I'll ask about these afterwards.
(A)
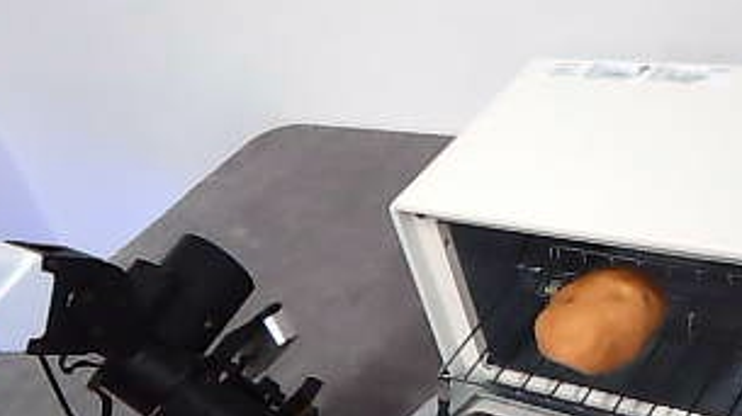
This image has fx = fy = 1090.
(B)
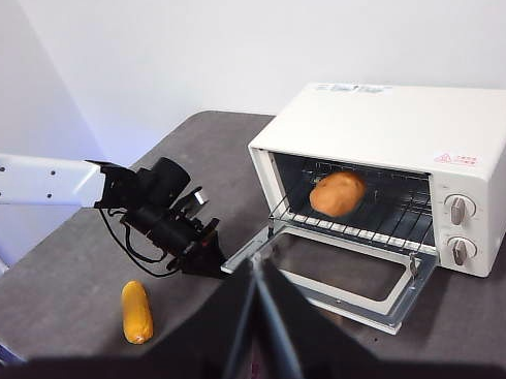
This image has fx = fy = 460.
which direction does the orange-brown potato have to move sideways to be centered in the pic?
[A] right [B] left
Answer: B
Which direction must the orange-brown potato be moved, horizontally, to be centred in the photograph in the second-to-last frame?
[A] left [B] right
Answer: A
